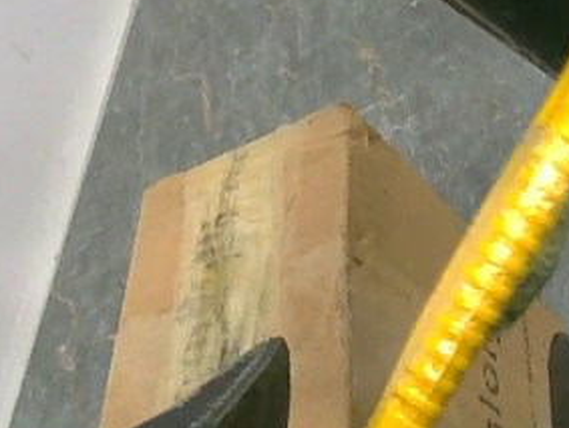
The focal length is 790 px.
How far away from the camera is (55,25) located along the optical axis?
2.964ft

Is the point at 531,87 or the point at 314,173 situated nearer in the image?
the point at 314,173

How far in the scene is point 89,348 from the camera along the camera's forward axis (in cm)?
69.1

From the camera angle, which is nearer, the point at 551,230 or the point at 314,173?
the point at 551,230

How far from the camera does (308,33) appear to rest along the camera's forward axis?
71.8cm

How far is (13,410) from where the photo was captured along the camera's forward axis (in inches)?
28.22

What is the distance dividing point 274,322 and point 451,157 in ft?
1.043

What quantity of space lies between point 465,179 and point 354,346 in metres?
0.312

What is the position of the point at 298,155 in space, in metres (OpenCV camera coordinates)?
(0.006, -0.020, 0.285)

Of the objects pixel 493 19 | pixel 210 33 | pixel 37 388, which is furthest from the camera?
pixel 210 33

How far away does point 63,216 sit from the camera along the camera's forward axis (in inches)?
32.40

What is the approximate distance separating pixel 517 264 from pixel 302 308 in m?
0.145

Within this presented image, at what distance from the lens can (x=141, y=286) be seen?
12.14 inches

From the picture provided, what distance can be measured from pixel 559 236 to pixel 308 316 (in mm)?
144

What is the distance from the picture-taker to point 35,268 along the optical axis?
0.798 m

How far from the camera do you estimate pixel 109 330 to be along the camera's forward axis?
688 mm

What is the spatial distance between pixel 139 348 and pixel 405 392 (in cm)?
19.3

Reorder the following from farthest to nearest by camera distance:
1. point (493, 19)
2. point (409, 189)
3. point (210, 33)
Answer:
point (210, 33), point (409, 189), point (493, 19)

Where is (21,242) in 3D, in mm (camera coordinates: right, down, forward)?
(-245, 28, 800)

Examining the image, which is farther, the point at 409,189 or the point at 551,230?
the point at 409,189

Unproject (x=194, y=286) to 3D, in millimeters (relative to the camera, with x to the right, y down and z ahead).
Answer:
(-31, 26, 287)

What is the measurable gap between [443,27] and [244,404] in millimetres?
537

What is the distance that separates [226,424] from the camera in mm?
107
